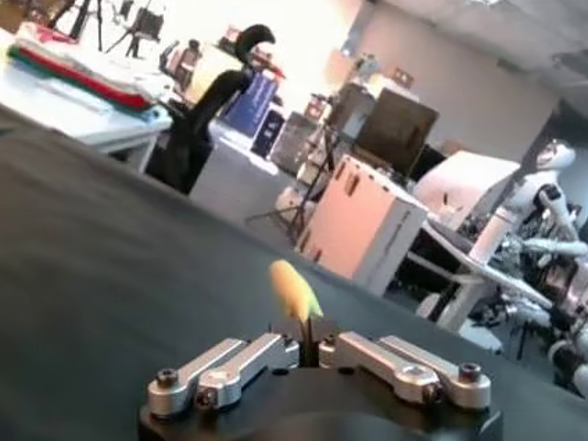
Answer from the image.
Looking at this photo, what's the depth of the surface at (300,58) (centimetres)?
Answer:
671.8
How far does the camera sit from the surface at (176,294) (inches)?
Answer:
15.5
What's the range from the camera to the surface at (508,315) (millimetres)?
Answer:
2233
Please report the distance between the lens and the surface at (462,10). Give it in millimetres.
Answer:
6352
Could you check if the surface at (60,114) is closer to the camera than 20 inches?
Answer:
No.
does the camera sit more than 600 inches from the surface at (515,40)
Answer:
No.
